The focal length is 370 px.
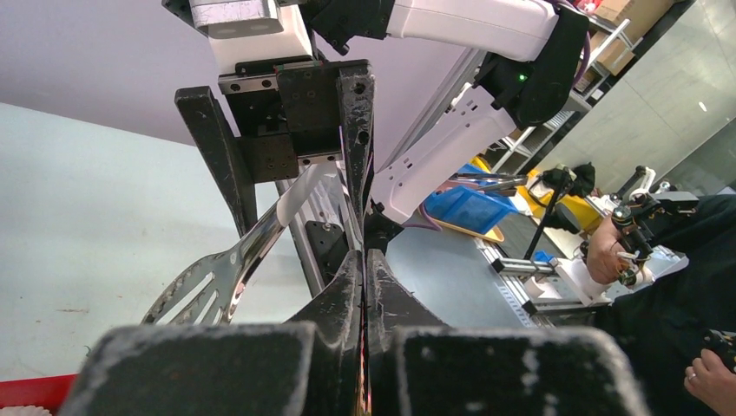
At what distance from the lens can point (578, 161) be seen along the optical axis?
3671mm

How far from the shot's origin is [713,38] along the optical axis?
3.028 meters

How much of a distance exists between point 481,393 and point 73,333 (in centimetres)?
43.0

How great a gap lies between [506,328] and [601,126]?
3.453 meters

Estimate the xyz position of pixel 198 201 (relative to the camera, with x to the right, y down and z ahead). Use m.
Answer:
(-0.252, -0.011, 0.543)

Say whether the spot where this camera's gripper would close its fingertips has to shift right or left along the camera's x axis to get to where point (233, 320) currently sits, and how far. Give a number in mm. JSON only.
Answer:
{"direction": "left", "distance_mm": 158}

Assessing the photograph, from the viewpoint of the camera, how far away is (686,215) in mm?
896

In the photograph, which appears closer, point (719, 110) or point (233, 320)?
point (233, 320)

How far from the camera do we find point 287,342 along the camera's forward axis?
33 millimetres

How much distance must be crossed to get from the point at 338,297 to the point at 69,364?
0.360 meters

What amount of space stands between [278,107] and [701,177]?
15.371 ft

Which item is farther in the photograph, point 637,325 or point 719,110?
point 719,110

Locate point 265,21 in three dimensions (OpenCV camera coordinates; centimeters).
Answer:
(-5.4, -9.7, 19.1)

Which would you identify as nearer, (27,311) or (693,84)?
(27,311)

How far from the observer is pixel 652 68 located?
10.306 feet

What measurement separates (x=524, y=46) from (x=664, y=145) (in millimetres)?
4260

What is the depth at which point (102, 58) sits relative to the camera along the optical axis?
52.4 centimetres

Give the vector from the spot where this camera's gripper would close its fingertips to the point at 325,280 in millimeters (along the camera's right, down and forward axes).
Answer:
(-64, 88, 404)

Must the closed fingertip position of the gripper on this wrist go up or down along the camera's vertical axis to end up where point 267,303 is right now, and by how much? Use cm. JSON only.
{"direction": "down", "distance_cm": 10.4}

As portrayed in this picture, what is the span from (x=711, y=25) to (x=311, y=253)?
3.991 meters

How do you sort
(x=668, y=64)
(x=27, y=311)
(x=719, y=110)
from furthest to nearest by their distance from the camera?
(x=719, y=110) → (x=668, y=64) → (x=27, y=311)

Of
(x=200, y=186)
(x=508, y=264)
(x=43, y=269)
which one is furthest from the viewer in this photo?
(x=508, y=264)

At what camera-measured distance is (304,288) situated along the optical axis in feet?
1.746

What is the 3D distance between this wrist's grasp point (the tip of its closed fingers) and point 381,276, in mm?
42

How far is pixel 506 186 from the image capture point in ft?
3.086

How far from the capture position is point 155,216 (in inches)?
19.02

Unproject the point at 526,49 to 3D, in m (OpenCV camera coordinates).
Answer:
(0.157, -0.161, 0.375)
